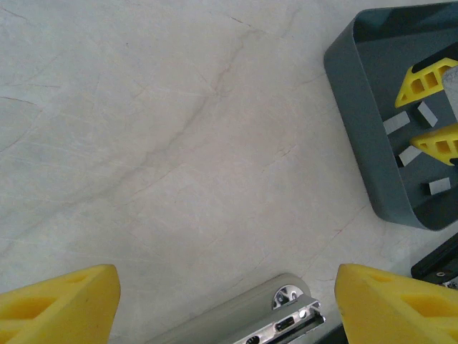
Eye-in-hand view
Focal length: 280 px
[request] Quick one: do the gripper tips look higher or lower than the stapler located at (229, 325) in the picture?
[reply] higher
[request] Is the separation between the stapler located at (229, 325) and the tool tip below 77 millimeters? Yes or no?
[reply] no
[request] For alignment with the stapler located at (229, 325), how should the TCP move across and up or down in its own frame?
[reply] right 2 millimeters, down 104 millimeters
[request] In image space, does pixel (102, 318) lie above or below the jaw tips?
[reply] below
